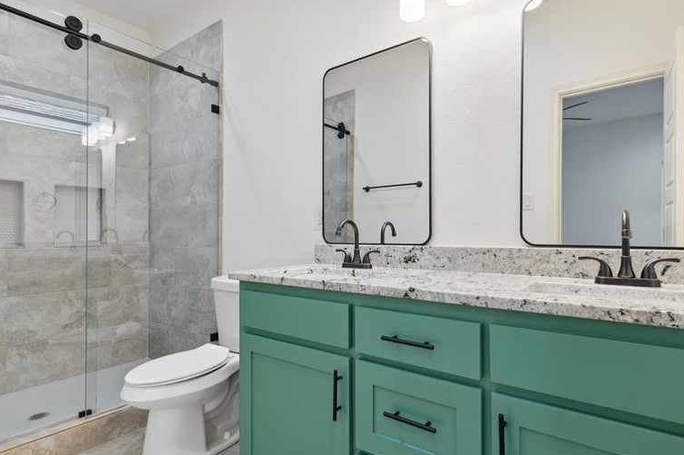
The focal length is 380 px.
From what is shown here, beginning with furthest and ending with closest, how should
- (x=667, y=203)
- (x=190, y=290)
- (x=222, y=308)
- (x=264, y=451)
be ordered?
(x=190, y=290) → (x=222, y=308) → (x=264, y=451) → (x=667, y=203)

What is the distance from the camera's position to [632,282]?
1077 mm

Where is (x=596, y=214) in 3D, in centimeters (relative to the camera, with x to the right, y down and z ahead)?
(84, -4, 125)

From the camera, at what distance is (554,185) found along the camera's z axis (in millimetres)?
1324

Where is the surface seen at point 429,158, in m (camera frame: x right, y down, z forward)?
(0.37, -0.30, 1.60)

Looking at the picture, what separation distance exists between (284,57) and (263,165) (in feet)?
2.05

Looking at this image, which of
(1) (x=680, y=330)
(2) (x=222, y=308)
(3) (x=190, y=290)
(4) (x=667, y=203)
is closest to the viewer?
(1) (x=680, y=330)

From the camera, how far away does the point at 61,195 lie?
7.79ft

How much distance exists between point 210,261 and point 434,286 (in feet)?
5.95

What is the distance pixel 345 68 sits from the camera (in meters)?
1.87

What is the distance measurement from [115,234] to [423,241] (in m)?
2.05

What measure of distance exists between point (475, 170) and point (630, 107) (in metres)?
0.52

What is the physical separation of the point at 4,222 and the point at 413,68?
8.10ft

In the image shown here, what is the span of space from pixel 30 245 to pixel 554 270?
2817mm

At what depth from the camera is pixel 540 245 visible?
134cm

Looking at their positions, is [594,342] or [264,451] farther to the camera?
[264,451]

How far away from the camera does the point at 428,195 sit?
161cm

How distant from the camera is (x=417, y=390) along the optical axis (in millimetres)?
1018

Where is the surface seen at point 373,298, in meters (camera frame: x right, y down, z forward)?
(0.09, 0.21, 1.13)

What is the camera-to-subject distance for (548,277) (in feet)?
4.25

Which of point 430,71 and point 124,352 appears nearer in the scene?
point 430,71

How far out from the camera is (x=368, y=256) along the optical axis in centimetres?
171

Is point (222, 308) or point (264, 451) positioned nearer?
point (264, 451)
